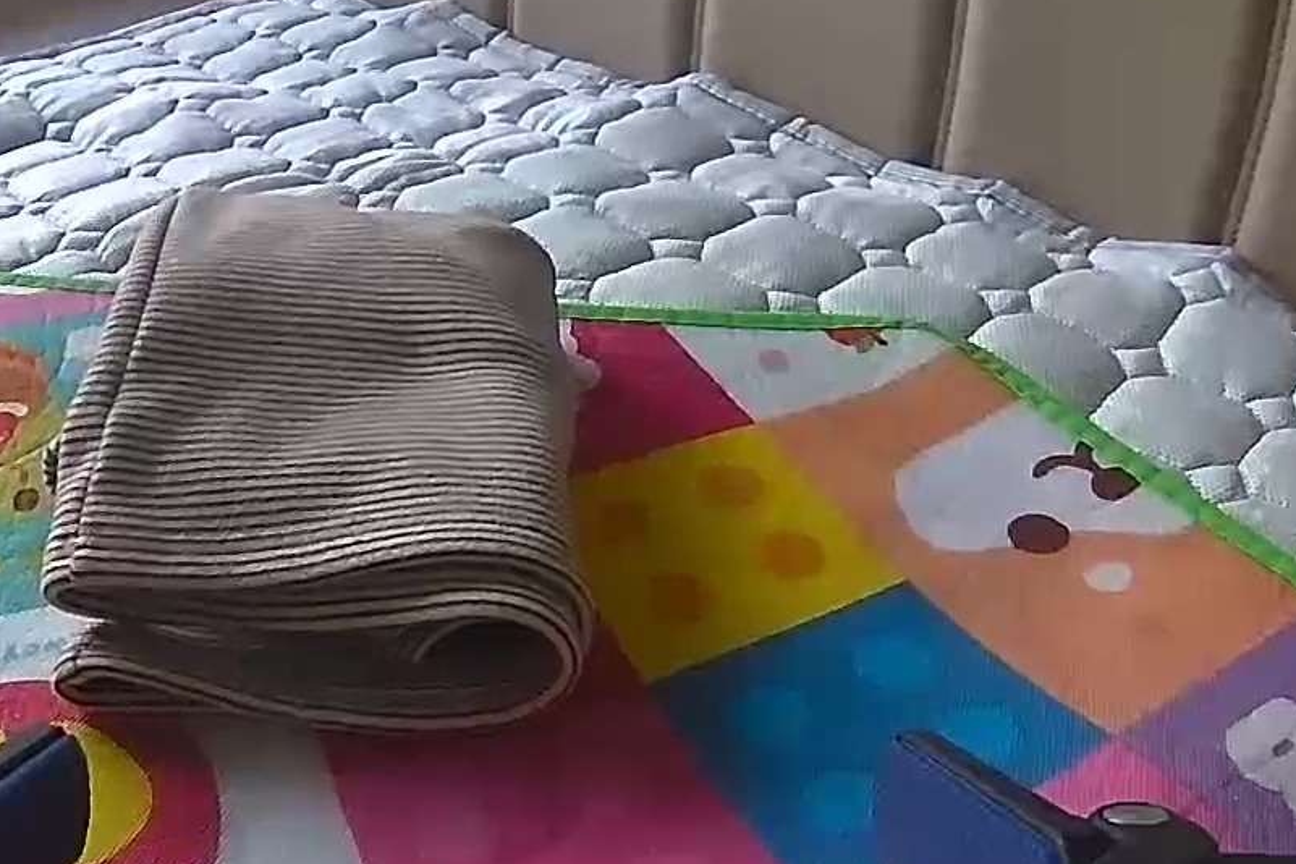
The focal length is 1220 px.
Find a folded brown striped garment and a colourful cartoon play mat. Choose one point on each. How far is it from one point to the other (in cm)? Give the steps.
Folded brown striped garment: pixel (317, 471), depth ≈ 34.8 cm
Colourful cartoon play mat: pixel (804, 651), depth ≈ 35.1 cm
Gap in the image plane ≈ 15.4 cm
Depth gap = 35.1 − 34.8 = 0.3 cm
Straight-line distance = √(gap in the image plane² + depth gap²) = √(15.4² + 0.3²) = 15.4 cm
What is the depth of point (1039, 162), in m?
0.612
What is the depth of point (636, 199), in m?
0.629
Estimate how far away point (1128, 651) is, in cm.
32.2
